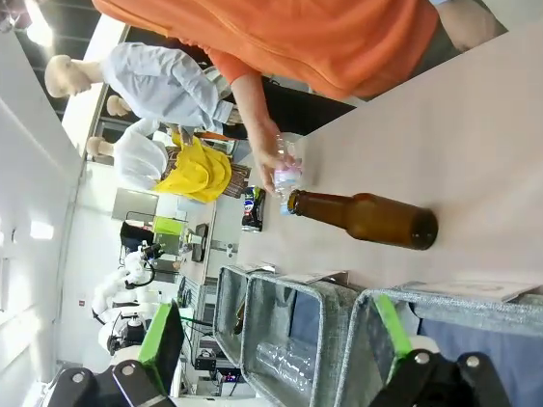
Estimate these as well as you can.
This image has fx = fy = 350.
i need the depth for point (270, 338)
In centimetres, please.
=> Point (270, 338) sits about 70.6 cm away.
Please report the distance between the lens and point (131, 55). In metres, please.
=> 1.044 m.
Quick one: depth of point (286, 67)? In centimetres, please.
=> I'd say 57.4 cm.
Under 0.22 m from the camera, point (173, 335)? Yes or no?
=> yes
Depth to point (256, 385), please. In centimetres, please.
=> Its depth is about 60.8 cm.
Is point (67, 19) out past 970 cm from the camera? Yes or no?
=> no
